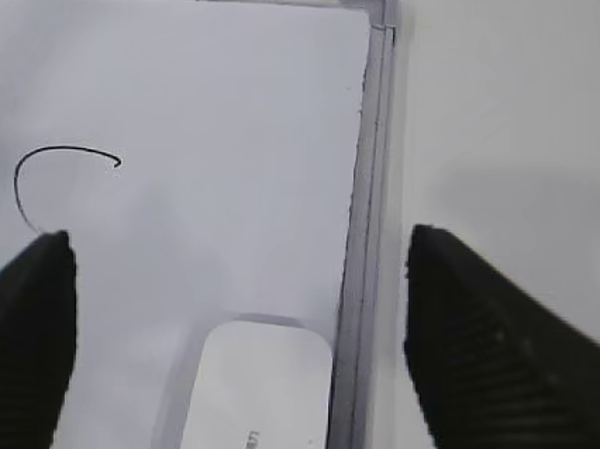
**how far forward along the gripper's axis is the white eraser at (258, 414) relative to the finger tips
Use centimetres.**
Around 12.3 centimetres to go.

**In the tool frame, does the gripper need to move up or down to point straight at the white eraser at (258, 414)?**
Go down.

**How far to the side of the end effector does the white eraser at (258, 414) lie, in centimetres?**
1.1 centimetres to the right, roughly.

